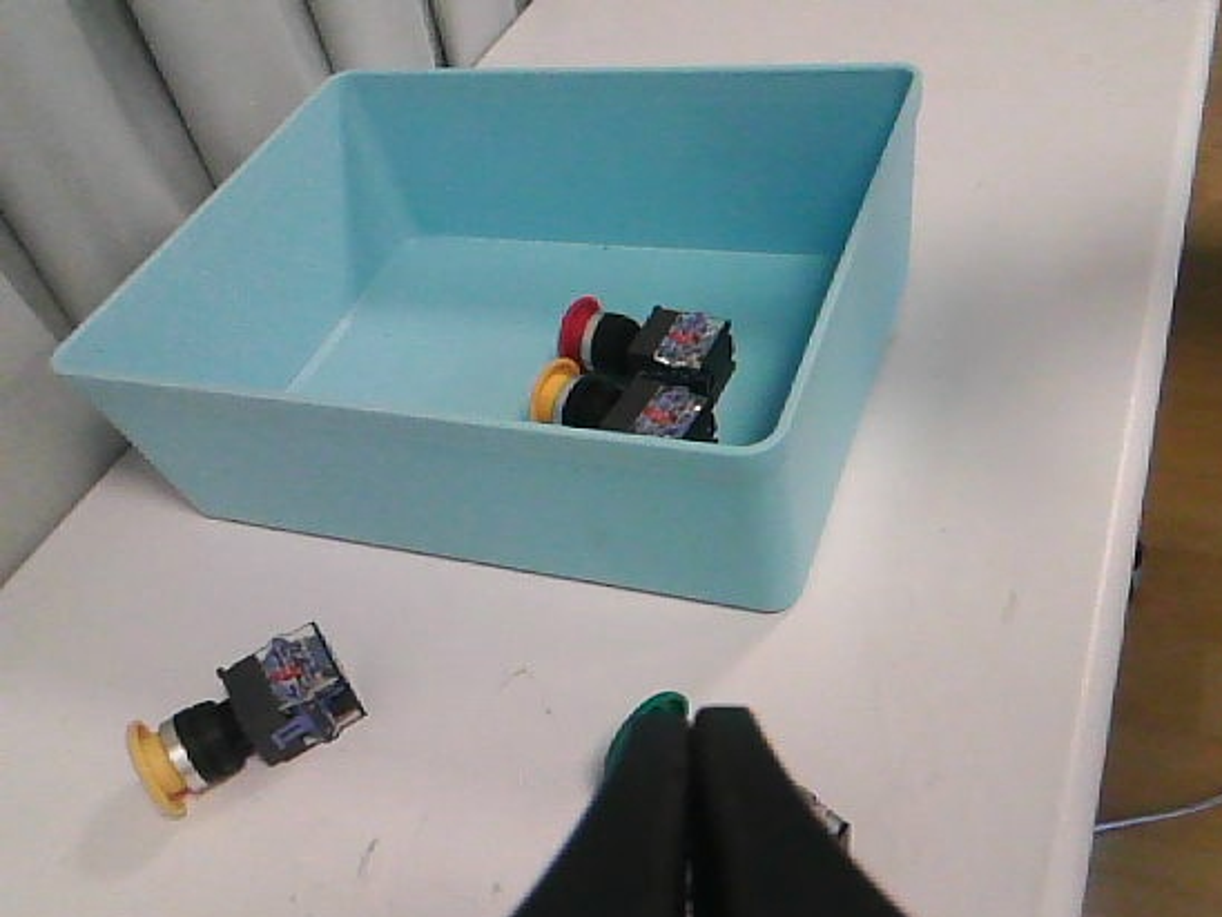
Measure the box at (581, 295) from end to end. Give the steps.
Real span ≈ 30.9 cm
Edges: (183, 227), (882, 347)
Span in pixels = √((882 - 183)² + (347 - 227)²) = 709 px
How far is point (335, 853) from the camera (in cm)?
38.2
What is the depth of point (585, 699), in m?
0.40
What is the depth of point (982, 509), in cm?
42.9
